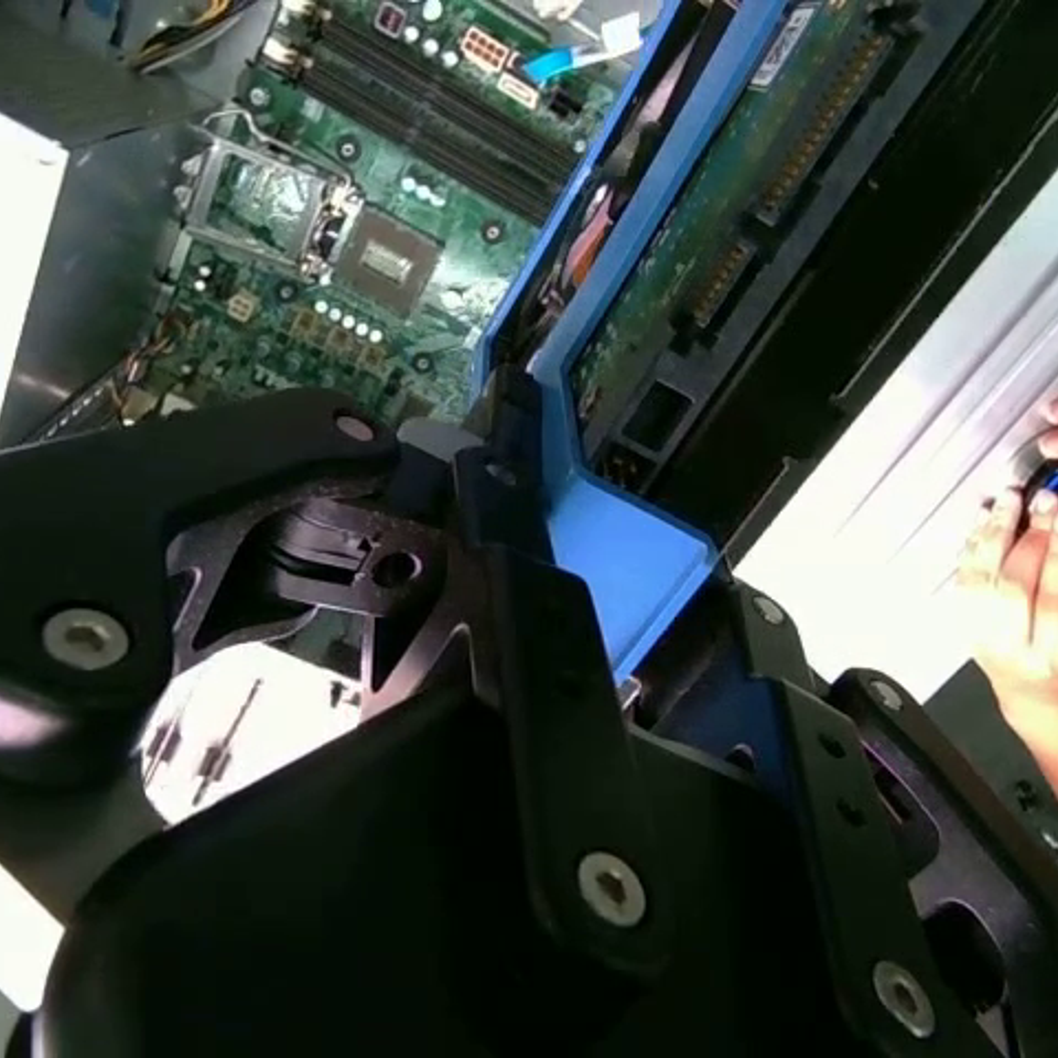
gripper aperture needed for the processor chip at (389, 263), in cm?
4.0 centimeters
What is the depth value of the processor chip at (389, 263), in cm?
41.8 centimeters
